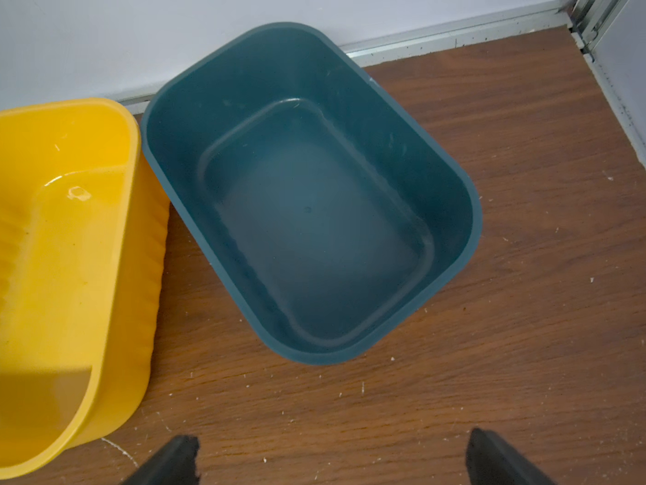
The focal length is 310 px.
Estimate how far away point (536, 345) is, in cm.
23.4
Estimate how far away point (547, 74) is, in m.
0.312
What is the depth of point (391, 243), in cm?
26.2
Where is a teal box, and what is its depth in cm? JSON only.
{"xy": [312, 228], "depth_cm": 27.0}
